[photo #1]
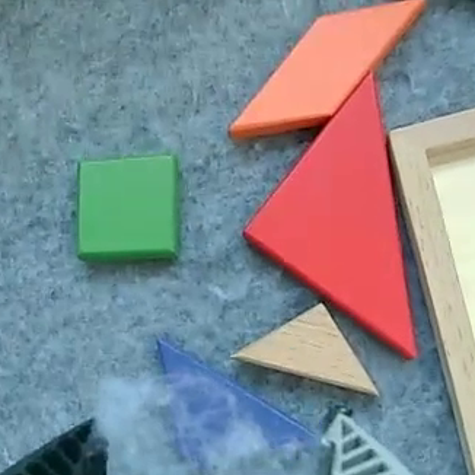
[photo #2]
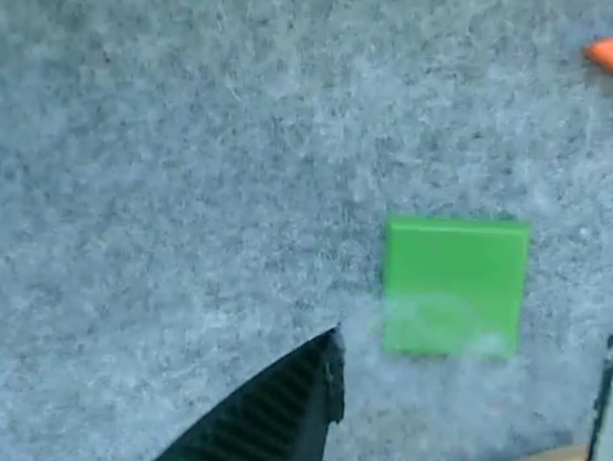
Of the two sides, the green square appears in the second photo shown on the right.
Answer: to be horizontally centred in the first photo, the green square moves right.
